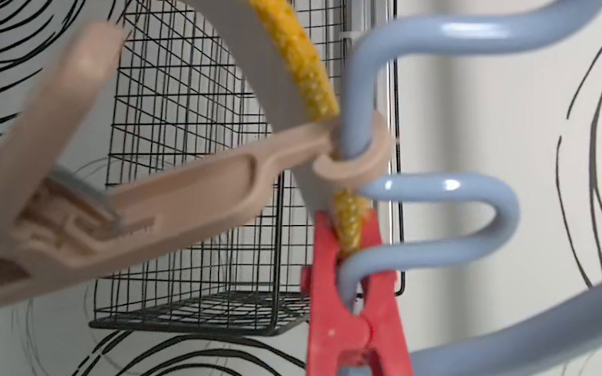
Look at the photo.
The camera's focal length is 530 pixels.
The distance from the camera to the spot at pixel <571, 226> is 36 cm.
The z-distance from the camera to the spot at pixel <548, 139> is 37 cm.
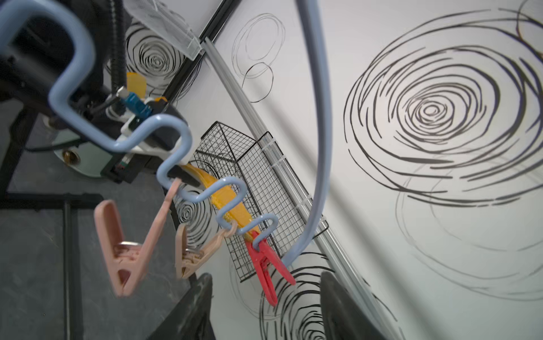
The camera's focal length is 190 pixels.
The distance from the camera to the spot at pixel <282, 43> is 54 cm.
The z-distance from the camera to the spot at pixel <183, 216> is 66 cm.
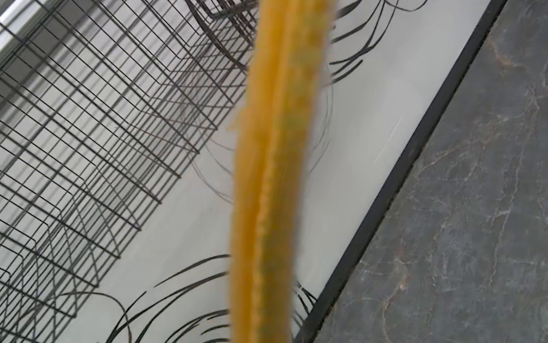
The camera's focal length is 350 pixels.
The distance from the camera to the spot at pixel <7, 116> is 25 cm.
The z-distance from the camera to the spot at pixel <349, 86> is 45 cm.
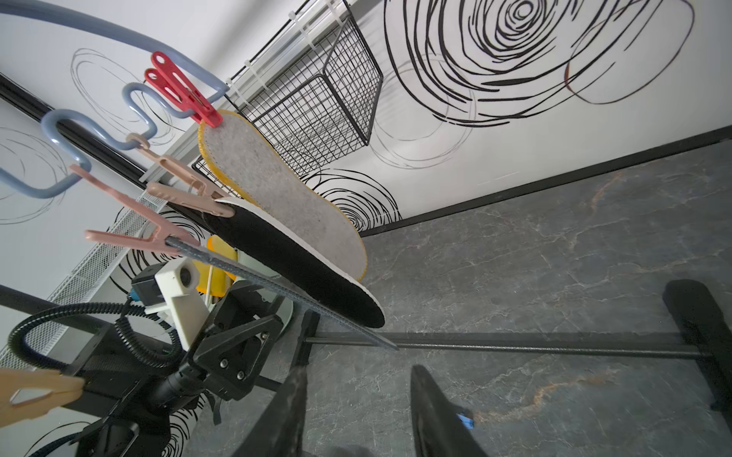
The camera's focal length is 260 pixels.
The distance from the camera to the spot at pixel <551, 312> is 34 cm.
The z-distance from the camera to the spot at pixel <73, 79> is 53 cm.
